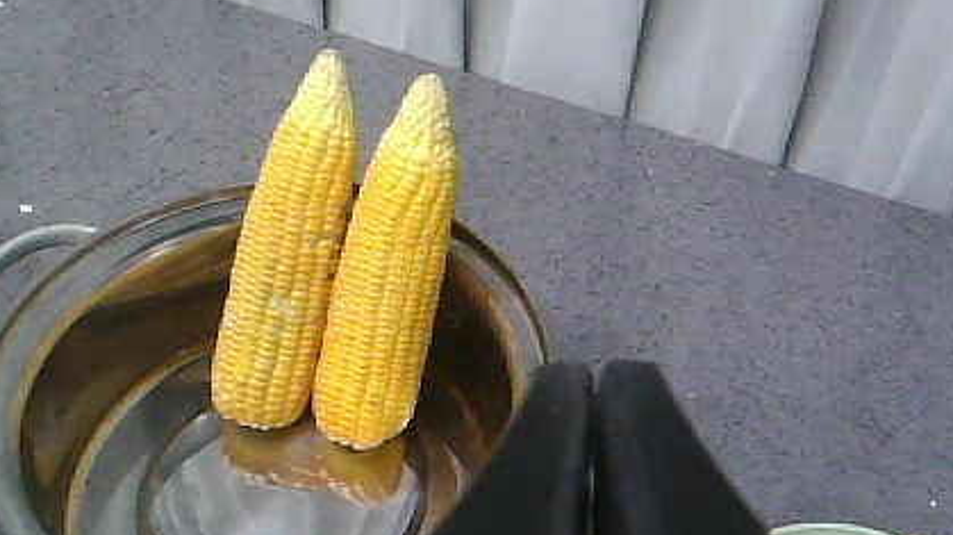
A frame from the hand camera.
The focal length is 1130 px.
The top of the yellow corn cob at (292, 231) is 195 mm above the tabletop.
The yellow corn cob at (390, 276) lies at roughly 509 mm from the camera.
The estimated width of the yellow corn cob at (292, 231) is 45 mm.
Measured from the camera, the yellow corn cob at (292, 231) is 512 mm away.
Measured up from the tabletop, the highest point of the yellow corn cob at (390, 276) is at 198 mm.
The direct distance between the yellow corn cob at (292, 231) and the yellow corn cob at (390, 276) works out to 49 mm.
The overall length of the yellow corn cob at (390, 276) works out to 180 mm.
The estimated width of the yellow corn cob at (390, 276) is 46 mm.
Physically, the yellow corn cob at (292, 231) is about 180 mm in length.
